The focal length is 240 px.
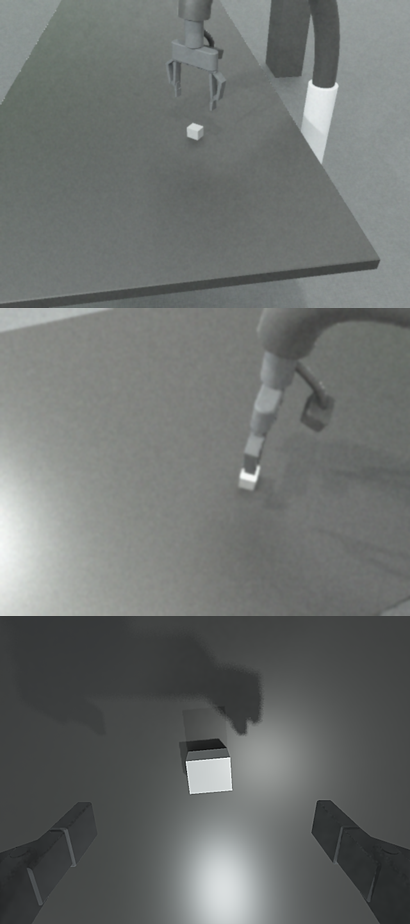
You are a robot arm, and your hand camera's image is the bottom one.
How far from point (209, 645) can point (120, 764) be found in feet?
0.390

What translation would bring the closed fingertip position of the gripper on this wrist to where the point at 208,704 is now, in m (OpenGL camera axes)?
(0.003, 0.075, -0.075)

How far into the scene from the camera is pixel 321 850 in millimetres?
234

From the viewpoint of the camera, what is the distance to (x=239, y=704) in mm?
187

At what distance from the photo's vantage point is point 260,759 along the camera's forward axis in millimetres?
202

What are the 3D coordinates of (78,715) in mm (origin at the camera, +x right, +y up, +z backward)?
(-101, 44, -190)

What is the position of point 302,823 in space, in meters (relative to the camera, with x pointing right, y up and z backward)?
(0.092, -0.051, -0.224)

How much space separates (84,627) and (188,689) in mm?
84

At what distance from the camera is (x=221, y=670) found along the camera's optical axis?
0.179 m

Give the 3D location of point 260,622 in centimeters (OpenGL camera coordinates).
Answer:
(3.9, 10.4, -16.8)

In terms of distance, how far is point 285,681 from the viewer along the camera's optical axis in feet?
0.595

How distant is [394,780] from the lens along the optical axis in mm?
209

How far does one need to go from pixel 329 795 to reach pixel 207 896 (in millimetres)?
162

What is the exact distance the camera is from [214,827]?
8.88 inches

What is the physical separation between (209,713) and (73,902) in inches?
9.80

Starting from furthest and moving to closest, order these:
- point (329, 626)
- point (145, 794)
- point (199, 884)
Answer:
point (199, 884) > point (145, 794) > point (329, 626)

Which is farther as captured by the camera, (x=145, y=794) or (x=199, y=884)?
(x=199, y=884)

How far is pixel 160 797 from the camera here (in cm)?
21.5

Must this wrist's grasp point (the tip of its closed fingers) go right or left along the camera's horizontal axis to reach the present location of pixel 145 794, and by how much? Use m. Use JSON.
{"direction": "left", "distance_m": 0.054}

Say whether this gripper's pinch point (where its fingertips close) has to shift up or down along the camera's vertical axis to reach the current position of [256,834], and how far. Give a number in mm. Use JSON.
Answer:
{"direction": "down", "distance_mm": 39}

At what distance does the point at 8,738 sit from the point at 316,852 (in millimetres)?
297

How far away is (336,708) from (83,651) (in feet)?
0.649

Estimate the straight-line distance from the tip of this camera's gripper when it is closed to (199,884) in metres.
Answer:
0.168

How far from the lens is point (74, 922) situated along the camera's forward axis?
0.880ft

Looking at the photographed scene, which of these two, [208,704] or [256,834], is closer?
[208,704]

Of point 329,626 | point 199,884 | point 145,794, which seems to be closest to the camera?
point 329,626
